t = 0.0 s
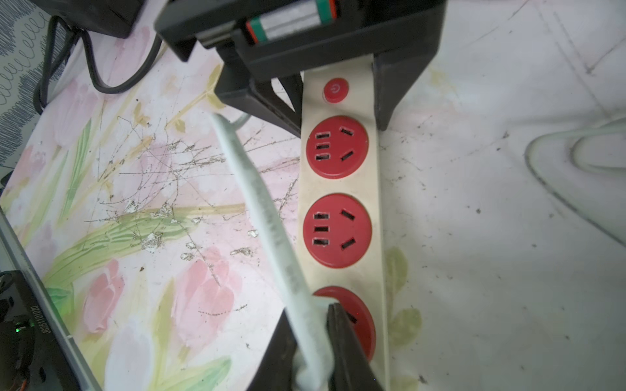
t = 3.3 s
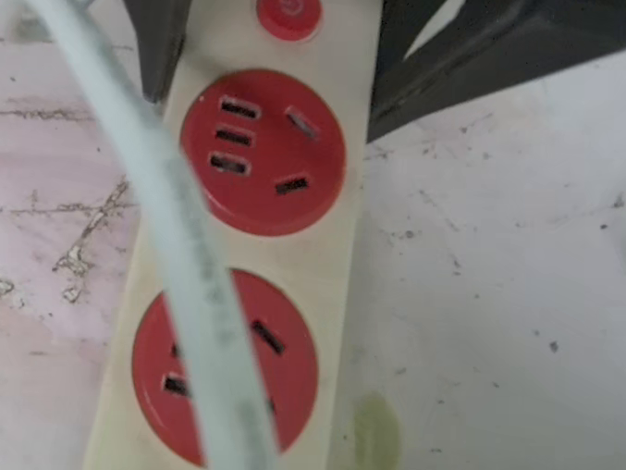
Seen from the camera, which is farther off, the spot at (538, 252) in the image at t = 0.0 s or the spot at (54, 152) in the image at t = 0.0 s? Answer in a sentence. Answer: Seen from the camera, of the spot at (538, 252) in the image at t = 0.0 s and the spot at (54, 152) in the image at t = 0.0 s the further one is the spot at (54, 152) in the image at t = 0.0 s.
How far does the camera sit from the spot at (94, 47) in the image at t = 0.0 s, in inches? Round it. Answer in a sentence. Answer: The z-distance from the camera to the spot at (94, 47) in the image at t = 0.0 s is 13 in.
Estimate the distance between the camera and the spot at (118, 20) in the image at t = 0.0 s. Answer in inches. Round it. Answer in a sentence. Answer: The distance from the camera to the spot at (118, 20) in the image at t = 0.0 s comes out to 11 in.
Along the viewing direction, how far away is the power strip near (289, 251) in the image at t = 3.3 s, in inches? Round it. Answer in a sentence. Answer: Relative to the camera, the power strip near (289, 251) in the image at t = 3.3 s sits at a depth of 5 in.
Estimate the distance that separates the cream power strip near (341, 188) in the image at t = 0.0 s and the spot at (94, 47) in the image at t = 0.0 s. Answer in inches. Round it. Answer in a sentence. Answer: The 3D distance between the cream power strip near (341, 188) in the image at t = 0.0 s and the spot at (94, 47) in the image at t = 0.0 s comes to 18 in.
